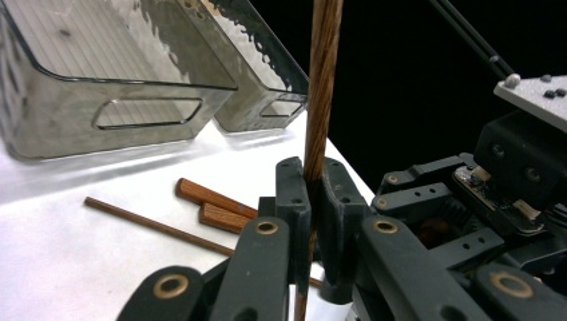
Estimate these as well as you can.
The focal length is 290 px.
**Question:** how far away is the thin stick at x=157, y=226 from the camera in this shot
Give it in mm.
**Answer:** 213 mm

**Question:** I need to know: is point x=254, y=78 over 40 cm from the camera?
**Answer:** no

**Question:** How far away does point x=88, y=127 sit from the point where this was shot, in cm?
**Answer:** 18.7 cm

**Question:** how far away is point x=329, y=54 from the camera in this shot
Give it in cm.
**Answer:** 7.5 cm

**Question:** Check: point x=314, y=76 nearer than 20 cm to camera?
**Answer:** yes

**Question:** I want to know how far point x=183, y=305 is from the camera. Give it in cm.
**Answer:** 4.9 cm

